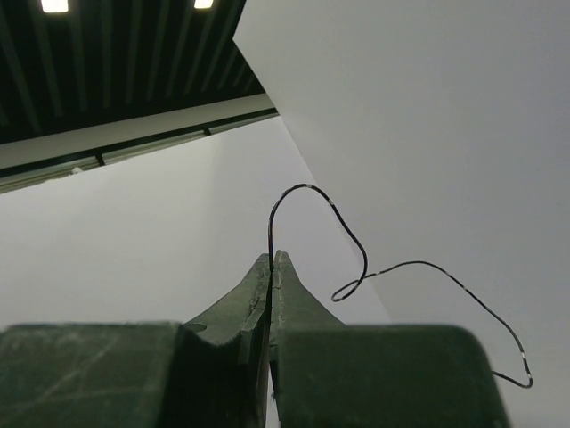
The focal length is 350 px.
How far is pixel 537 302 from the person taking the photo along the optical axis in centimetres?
60.0

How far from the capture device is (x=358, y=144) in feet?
2.587

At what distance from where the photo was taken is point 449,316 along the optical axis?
0.764m

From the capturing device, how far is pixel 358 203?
33.87 inches

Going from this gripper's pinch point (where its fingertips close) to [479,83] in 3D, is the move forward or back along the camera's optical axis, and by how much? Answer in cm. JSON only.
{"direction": "forward", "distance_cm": 39.2}

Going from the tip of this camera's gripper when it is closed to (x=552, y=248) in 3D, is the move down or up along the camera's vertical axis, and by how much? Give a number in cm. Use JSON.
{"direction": "down", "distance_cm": 3.1}

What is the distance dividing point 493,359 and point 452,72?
572 mm

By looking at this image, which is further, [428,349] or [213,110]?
[213,110]

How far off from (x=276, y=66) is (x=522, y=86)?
0.586 meters

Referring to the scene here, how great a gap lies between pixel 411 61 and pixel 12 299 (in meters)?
0.811

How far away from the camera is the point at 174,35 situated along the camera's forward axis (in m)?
2.743

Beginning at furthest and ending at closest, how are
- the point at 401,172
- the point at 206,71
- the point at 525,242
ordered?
the point at 206,71, the point at 401,172, the point at 525,242

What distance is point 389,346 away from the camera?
0.107 ft

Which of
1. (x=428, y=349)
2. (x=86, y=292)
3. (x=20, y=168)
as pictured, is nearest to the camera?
(x=428, y=349)

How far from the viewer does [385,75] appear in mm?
666

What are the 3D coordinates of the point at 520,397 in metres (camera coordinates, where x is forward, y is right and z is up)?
(0.705, 0.475, -0.366)

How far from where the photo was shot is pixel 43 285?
2.059 ft

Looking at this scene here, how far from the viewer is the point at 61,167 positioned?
99.50 inches

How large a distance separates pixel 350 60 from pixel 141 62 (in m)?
2.570

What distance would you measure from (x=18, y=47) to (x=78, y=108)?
0.608 meters

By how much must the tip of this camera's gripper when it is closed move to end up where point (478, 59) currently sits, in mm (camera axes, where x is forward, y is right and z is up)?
(380, 298, 258)

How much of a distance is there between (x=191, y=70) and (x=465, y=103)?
295.6cm

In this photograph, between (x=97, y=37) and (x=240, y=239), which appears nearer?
(x=240, y=239)

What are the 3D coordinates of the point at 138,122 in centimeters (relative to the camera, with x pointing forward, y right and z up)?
(294.3, -124.4, 78.9)

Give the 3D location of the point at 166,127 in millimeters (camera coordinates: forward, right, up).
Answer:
(3039, -1043, 766)

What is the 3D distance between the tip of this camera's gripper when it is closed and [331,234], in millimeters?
770

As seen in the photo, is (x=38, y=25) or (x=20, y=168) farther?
(x=20, y=168)
